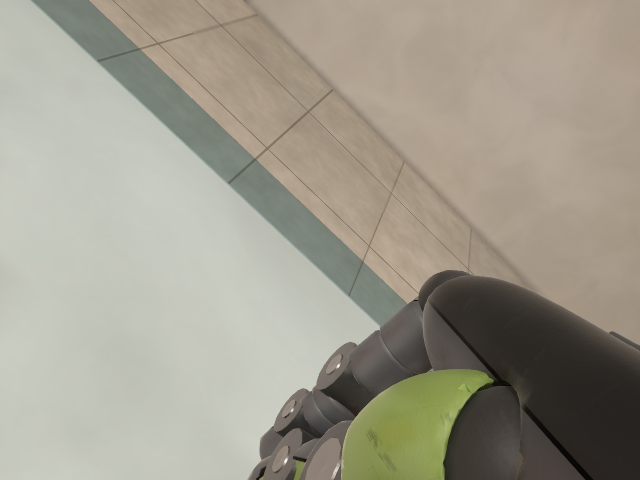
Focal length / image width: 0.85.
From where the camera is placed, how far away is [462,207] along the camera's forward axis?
10.906 feet

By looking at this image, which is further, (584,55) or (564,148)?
(564,148)

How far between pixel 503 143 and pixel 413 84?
0.61 metres

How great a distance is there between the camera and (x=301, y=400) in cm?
16.1

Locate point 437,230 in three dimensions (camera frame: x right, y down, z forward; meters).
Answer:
(0.644, -0.052, 2.987)

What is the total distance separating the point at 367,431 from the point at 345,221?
2253mm

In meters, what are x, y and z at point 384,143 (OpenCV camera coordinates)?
(0.385, -0.576, 3.249)

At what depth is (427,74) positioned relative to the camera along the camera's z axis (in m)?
3.02

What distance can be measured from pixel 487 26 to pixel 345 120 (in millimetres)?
879

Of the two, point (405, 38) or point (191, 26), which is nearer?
point (191, 26)

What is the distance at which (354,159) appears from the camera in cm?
280.9

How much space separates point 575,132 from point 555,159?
0.577 feet

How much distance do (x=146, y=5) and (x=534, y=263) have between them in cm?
258.1

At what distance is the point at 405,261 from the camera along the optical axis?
2501 mm

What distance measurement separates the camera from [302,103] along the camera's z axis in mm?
2793

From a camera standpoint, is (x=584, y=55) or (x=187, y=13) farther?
(x=584, y=55)

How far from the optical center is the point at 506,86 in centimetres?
294.2

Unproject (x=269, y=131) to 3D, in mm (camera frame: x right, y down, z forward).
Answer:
(-220, -473, 2374)

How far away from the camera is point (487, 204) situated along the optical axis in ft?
10.74

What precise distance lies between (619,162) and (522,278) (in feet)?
2.91

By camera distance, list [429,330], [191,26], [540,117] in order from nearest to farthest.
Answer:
[429,330]
[191,26]
[540,117]

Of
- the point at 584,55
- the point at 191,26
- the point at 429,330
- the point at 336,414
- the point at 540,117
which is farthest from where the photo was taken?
the point at 540,117

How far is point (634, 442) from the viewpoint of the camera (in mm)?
64
